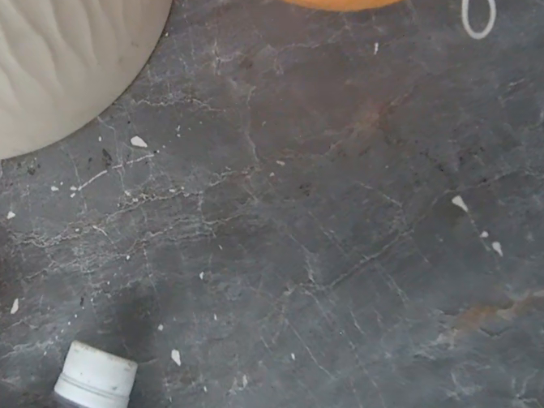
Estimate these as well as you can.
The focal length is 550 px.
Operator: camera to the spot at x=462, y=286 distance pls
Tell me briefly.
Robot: About 27.7 centimeters.
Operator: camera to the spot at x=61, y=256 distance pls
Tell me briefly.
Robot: About 26.4 centimeters.
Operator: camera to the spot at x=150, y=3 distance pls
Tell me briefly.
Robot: About 25.7 centimeters.
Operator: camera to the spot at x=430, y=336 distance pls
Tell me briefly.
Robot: About 27.0 centimeters.
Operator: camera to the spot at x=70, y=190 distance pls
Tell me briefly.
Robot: About 27.3 centimeters.
